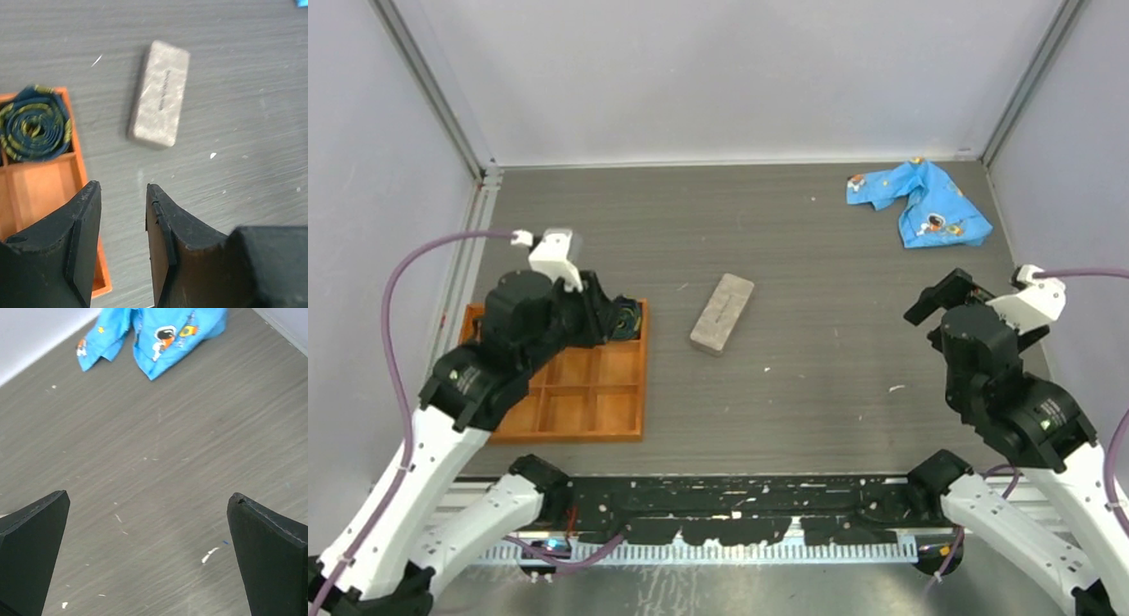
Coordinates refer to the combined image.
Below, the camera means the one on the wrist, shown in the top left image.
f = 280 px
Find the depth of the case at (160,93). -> 41.3 cm.
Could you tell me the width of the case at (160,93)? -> That'd be about 6.9 cm.
